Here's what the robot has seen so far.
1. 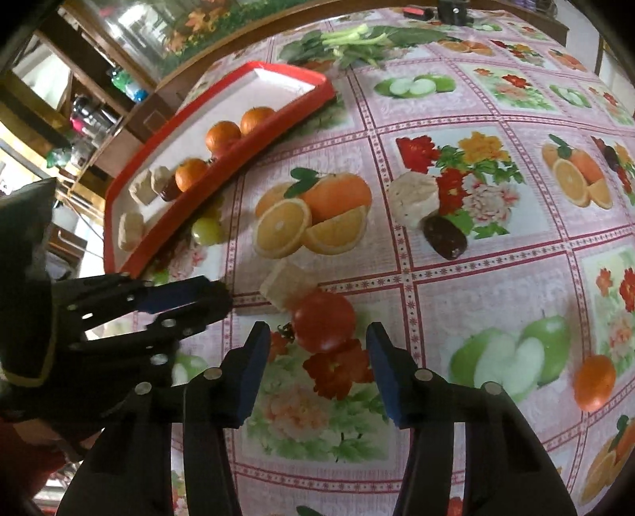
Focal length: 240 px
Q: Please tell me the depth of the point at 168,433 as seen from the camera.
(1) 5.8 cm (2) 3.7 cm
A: 1
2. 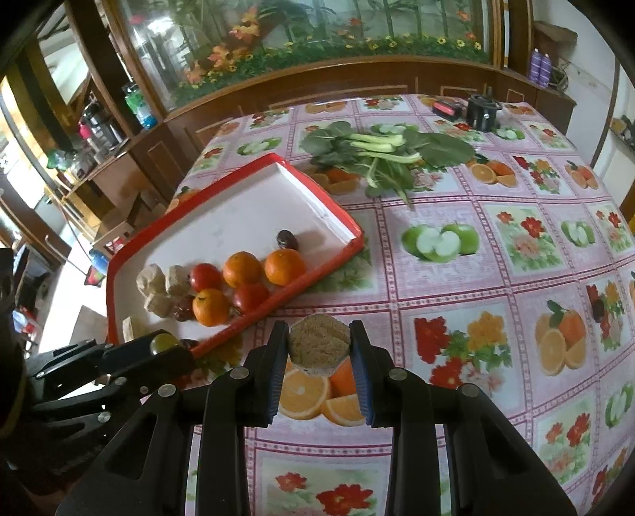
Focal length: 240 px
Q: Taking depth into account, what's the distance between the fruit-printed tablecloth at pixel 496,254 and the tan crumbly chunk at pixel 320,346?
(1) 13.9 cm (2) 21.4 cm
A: 2
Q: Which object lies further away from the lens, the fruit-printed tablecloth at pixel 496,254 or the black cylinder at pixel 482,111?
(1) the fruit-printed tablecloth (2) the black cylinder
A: 2
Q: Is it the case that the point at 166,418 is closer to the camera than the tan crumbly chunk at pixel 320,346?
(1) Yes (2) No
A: 1
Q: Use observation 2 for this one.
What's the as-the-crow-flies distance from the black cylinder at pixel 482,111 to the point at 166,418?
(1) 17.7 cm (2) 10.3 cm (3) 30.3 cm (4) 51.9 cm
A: 4
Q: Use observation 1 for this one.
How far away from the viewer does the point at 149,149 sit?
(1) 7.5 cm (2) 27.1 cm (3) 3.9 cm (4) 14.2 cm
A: 2
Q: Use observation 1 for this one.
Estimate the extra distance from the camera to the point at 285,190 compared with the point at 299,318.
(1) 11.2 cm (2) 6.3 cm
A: 2
